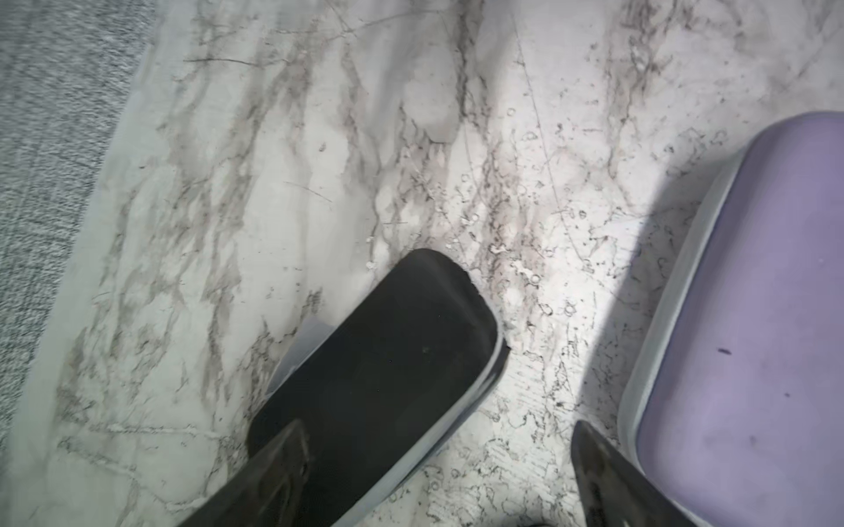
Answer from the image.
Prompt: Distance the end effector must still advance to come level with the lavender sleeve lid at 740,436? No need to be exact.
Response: Estimated 1 cm.

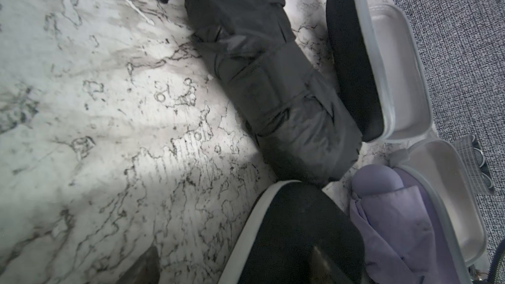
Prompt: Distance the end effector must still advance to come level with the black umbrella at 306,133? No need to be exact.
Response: Estimated 4 cm.

